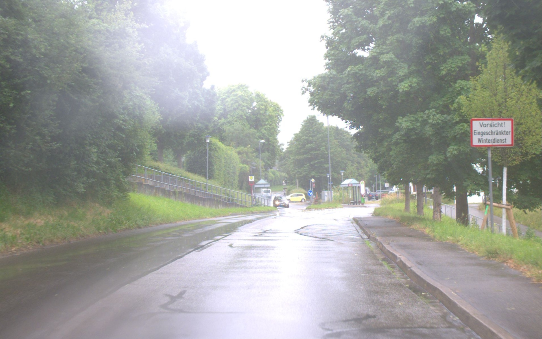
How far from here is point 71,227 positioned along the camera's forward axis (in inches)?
892

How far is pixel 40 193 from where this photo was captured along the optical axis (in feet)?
80.4

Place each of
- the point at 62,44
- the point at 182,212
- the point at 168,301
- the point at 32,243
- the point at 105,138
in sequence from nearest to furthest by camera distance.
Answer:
the point at 168,301
the point at 32,243
the point at 62,44
the point at 105,138
the point at 182,212

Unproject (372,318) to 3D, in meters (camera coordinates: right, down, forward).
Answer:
(1.02, 1.50, 9.59)

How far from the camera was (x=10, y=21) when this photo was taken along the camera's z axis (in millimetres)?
18533

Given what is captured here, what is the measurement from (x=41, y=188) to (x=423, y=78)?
12.0 meters

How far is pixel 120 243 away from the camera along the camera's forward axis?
2836 centimetres

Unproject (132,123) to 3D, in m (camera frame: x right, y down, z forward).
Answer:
(-4.12, -1.29, 29.12)

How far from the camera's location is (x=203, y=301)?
10811 mm

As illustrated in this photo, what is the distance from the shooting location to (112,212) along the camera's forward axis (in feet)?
93.7

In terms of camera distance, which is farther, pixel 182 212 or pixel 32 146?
pixel 182 212

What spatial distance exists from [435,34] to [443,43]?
3.97 feet

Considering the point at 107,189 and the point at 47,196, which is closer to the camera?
the point at 47,196

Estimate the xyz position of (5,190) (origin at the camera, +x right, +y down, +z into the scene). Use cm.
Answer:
(-593, 54, 2176)

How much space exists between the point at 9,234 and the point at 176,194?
30985mm

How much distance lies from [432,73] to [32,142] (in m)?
15.8

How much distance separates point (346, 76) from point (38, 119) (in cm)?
1304

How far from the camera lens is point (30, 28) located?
1909cm

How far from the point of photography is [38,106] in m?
20.8

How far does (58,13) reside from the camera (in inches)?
825

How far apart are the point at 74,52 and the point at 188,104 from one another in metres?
30.0

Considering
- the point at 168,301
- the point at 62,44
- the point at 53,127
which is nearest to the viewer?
the point at 168,301
